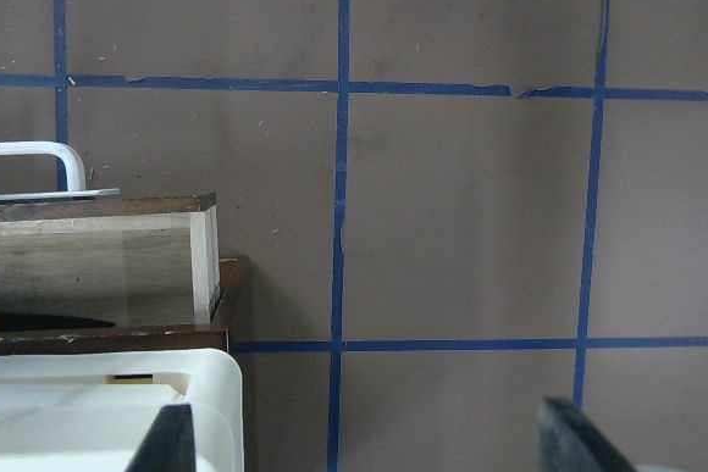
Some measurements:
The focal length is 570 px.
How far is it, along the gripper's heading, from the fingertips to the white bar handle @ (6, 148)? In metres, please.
around 0.336 m
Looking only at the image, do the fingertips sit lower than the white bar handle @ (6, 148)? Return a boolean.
true
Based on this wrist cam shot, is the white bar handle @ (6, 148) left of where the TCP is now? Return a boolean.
true
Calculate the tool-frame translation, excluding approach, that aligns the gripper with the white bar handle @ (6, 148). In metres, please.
left 0.286 m and up 0.077 m
